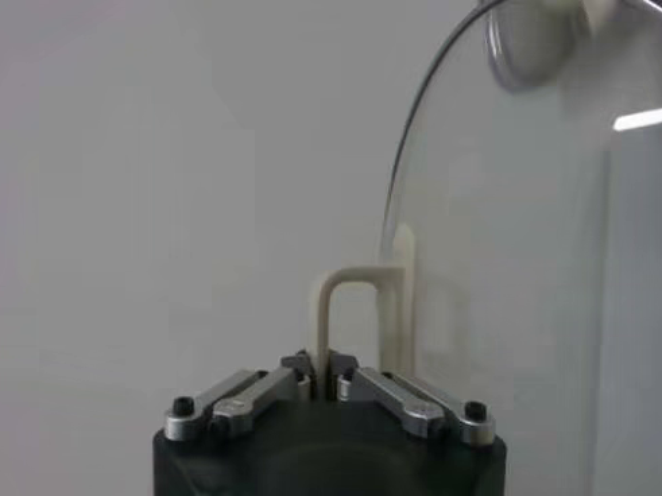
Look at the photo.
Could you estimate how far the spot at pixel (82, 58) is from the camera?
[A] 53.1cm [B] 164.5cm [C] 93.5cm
[A]
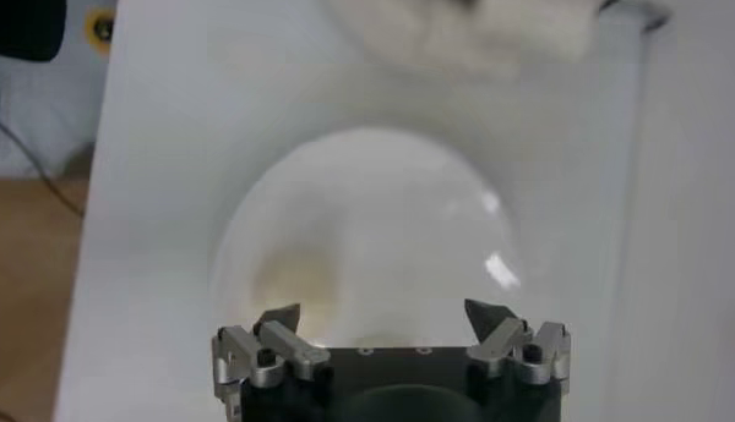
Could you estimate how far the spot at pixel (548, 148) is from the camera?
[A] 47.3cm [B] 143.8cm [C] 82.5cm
[A]
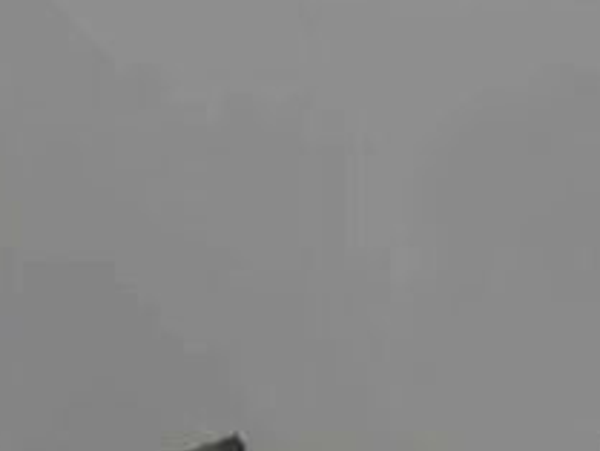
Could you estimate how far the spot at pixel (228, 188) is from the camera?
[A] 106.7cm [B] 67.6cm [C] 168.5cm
[B]
